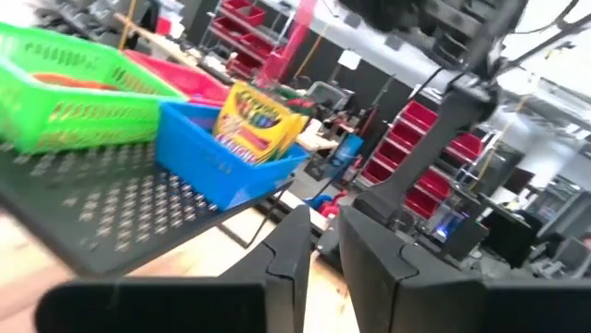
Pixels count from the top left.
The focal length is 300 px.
Prompt: Less than 0.8 feet from the camera: is that where the yellow crayon box at (257, 121) is? Write 1 for yes and 0 for no.
Response: 0

Prompt: checking depth order, point (140, 179) or point (485, 147) nearer the camera?
Response: point (140, 179)

Prompt: does point (329, 117) exceed 4.7 feet in distance from the camera
Write 1 for yes and 0 for no.
Response: 1

Prompt: Point (475, 208) — depth, in feet? No need to be exact.
Response: 11

Prompt: the camera and point (497, 160) less than 7.7 feet apart? Write 1 for yes and 0 for no.
Response: 0

Prompt: Does point (139, 99) or point (220, 228) sit farther from the camera?
Response: point (220, 228)

Prompt: Please determine how far apart the yellow crayon box at (257, 121) and point (475, 208) are. I need it in feet. No need to be exact.
Response: 13

